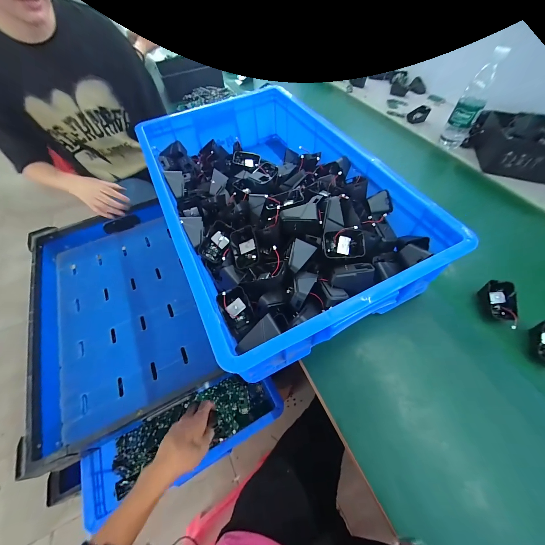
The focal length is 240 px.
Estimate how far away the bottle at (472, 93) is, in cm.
65.7
